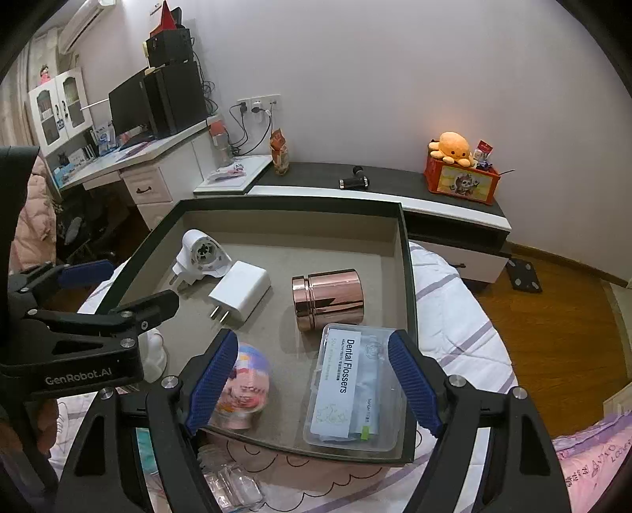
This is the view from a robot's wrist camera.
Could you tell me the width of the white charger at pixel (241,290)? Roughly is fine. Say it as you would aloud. four centimetres
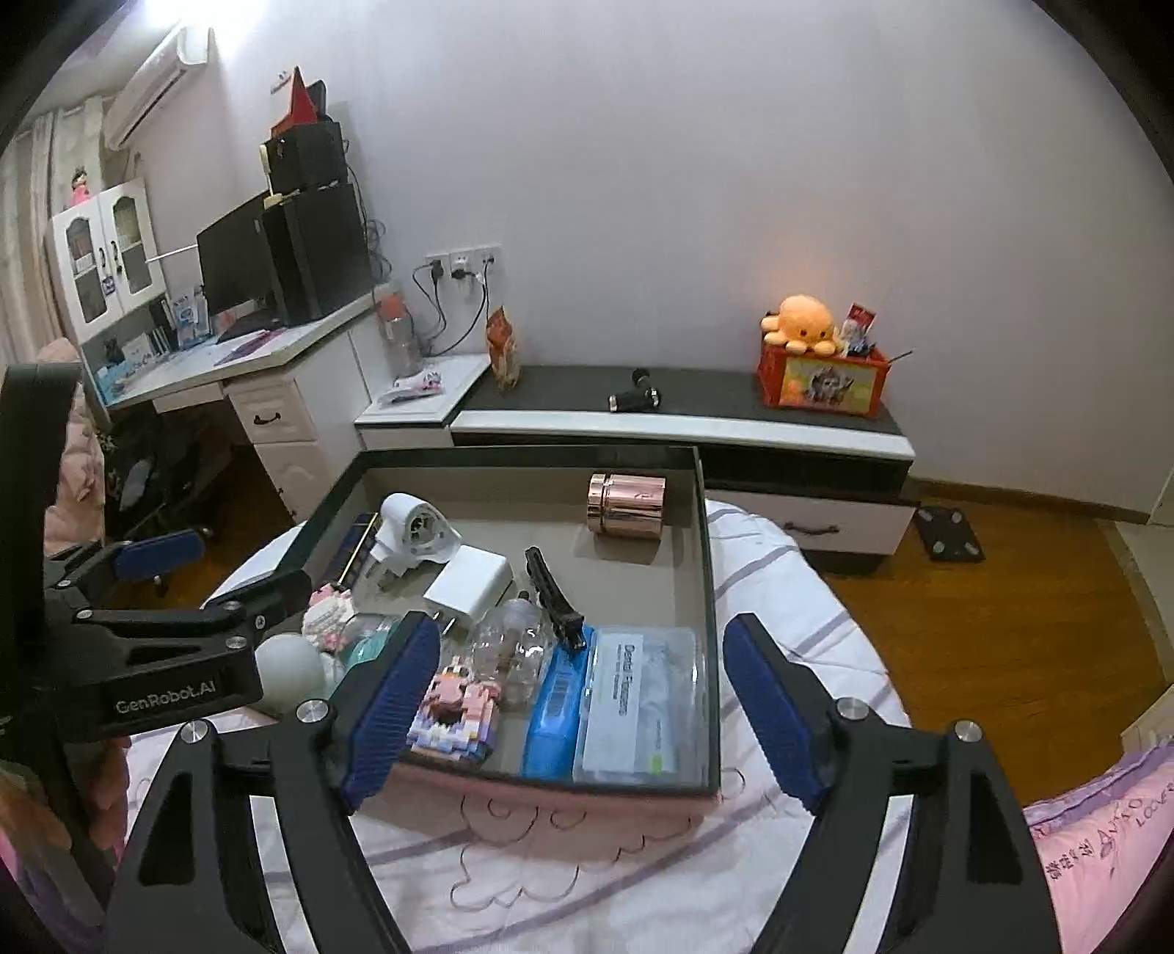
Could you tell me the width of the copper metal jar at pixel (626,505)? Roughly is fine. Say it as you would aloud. five centimetres
